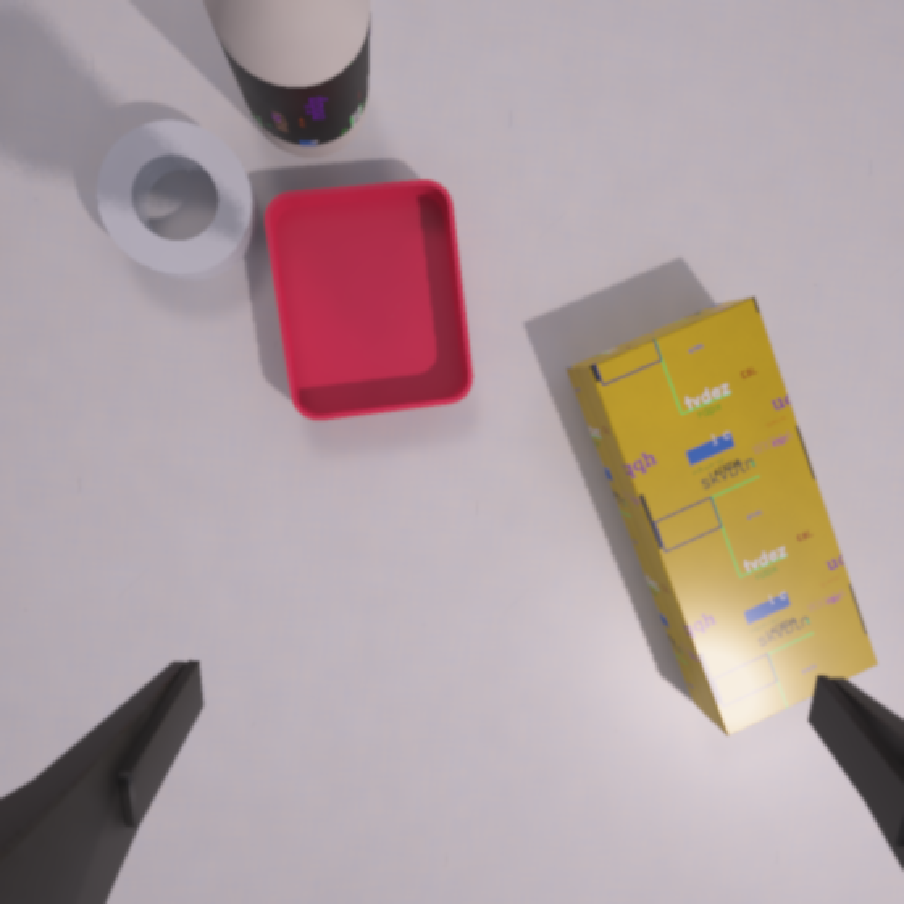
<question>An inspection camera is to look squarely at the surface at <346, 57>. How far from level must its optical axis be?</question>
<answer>1 degree</answer>
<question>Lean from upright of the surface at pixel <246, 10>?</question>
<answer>26 degrees</answer>
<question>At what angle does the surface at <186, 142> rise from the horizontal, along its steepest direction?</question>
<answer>0 degrees</answer>
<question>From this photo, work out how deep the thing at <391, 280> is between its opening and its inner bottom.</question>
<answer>1.8 cm</answer>
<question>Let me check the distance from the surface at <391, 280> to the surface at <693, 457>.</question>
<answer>14.7 cm</answer>
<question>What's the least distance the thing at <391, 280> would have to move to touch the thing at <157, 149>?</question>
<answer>0.5 cm</answer>
